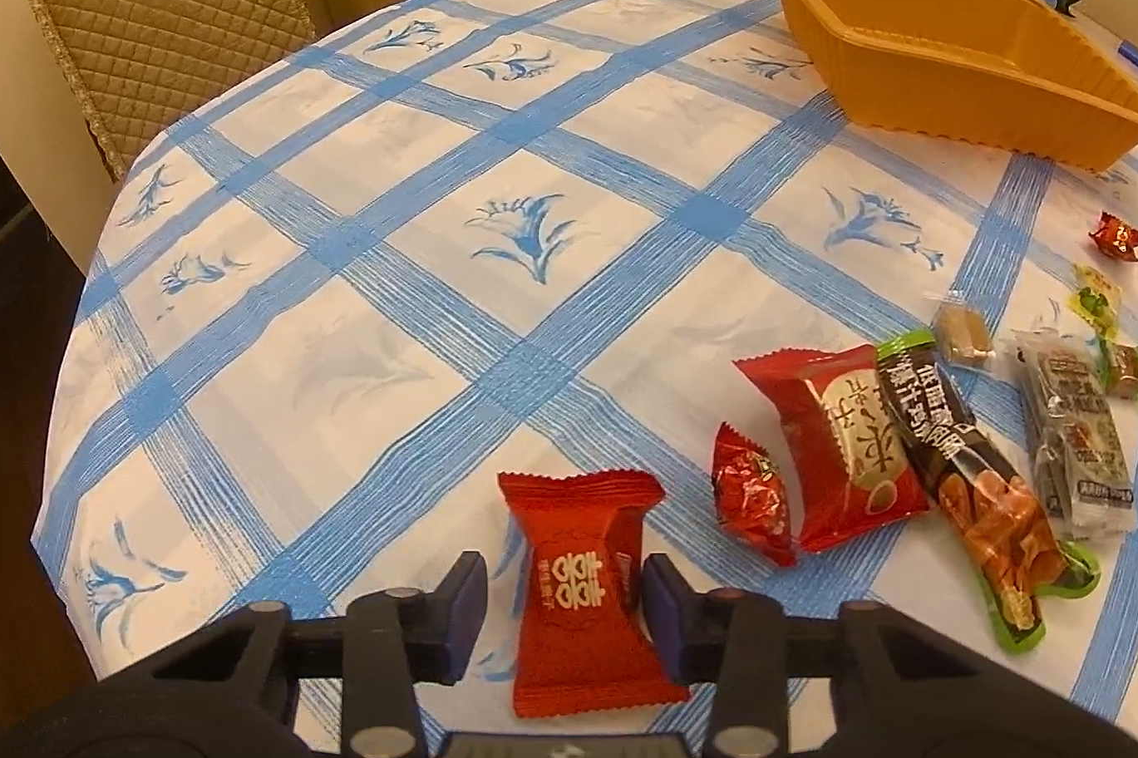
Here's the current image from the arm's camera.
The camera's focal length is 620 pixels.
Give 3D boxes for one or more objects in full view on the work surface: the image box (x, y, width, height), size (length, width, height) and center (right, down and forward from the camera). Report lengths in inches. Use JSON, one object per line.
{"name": "red snack packet", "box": [499, 470, 190, 248], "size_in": [2.4, 1.7, 1.4], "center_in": [0.2, 2.2, 6.1]}
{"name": "red snack packet", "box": [735, 345, 193, 207], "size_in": [2.3, 1.7, 1.3], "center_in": [3.2, 0.7, 7.0]}
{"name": "red snack packet", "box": [712, 422, 84, 144], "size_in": [1.6, 0.8, 0.8], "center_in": [2.1, 1.4, 6.9]}

